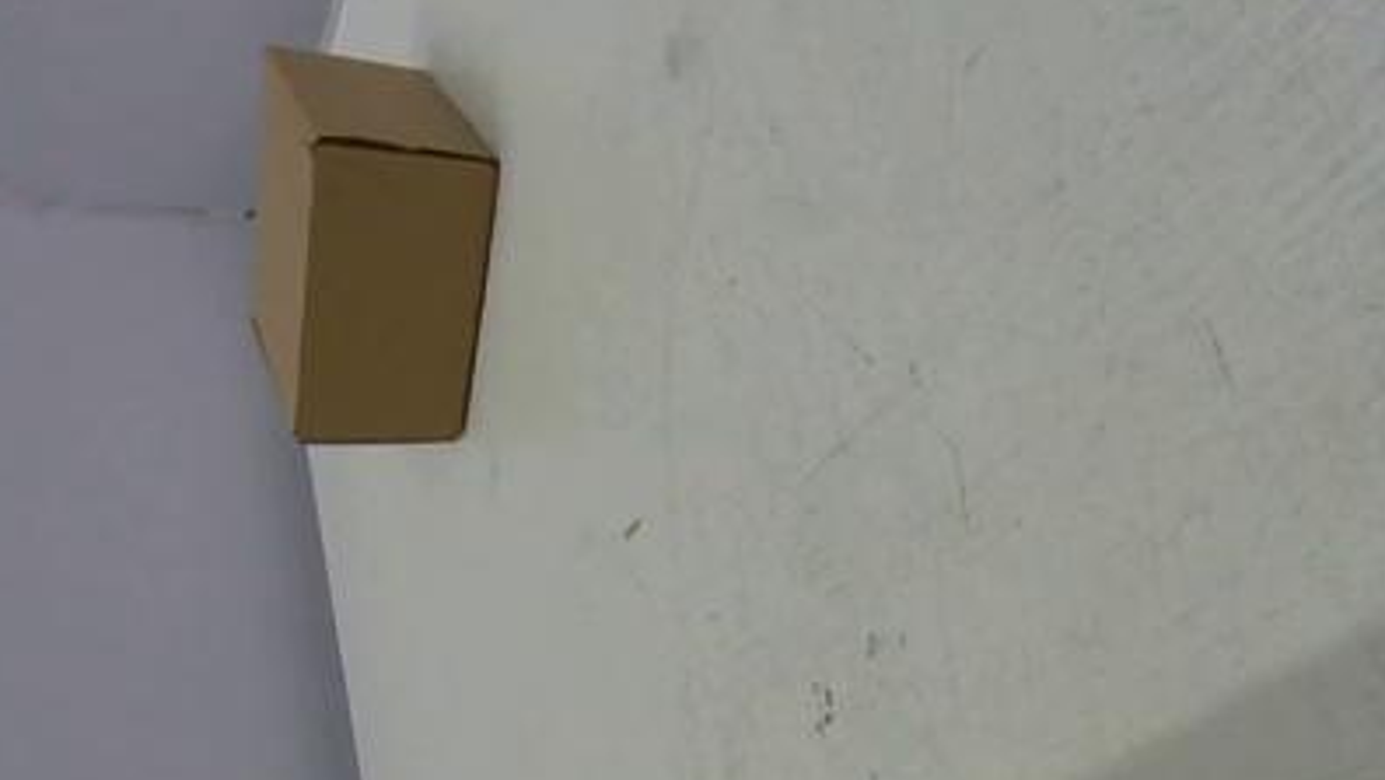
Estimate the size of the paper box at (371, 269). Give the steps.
Real size ≈ 13.7 cm
Edges: (361, 439), (384, 69)
Size in the image = √((384 - 361)² + (439 - 69)²) = 371 px
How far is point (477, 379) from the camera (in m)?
0.503
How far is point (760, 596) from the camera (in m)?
0.328
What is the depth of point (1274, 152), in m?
0.189
